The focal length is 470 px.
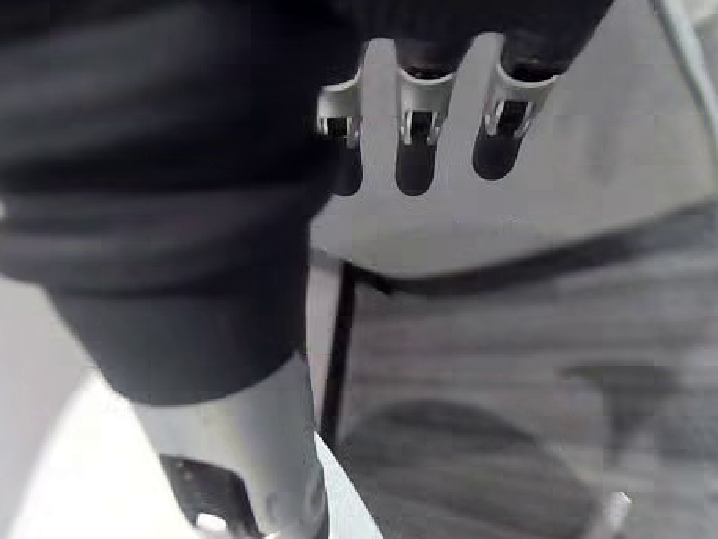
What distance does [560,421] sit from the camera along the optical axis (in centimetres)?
62.6

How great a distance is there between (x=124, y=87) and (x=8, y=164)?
0.016 m

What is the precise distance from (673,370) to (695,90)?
1.150 feet

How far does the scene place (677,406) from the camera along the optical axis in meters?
0.547

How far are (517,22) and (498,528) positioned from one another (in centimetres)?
70.0

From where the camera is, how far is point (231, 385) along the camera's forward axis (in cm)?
6.5

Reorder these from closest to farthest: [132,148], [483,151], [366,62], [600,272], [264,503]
[132,148] → [264,503] → [483,151] → [366,62] → [600,272]

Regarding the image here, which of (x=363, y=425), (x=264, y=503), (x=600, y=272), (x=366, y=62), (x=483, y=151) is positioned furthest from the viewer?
(x=363, y=425)

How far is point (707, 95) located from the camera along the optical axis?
0.353 m

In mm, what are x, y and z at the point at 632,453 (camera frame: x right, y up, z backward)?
(323, -218, -560)

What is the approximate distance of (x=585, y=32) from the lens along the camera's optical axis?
80mm

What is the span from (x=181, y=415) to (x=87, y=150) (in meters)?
0.036

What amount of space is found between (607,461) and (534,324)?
199mm

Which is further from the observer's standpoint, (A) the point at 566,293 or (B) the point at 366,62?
(A) the point at 566,293

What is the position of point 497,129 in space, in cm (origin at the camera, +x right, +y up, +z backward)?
(4.3, 4.4, -15.6)

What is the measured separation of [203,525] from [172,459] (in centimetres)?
1.5

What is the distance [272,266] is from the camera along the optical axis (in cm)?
6.3

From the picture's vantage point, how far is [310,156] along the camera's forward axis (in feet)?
0.201

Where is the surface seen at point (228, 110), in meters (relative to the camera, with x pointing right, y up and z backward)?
(-0.013, 0.016, -0.050)

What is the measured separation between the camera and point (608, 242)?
65.7 centimetres

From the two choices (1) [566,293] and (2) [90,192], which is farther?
(1) [566,293]

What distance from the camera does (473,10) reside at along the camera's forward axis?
2.59 inches

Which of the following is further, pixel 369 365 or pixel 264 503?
pixel 369 365
